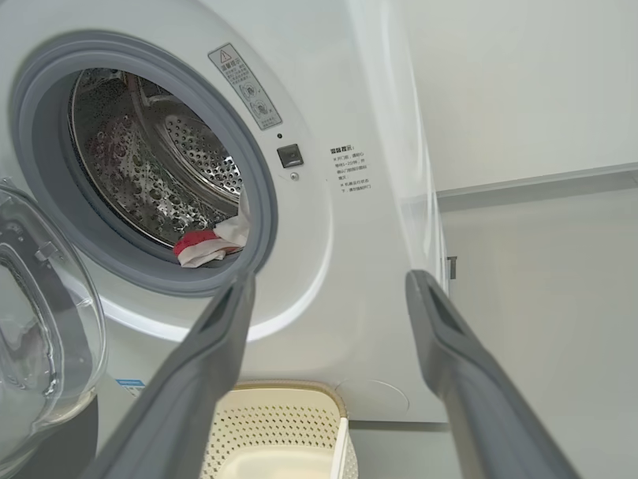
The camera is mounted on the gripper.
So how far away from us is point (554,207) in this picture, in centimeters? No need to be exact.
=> 91 cm
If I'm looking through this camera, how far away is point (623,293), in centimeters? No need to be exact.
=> 66 cm
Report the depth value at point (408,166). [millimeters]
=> 425 mm
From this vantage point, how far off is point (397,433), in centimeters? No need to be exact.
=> 58 cm
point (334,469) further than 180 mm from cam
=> Yes
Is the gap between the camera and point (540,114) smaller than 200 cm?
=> Yes
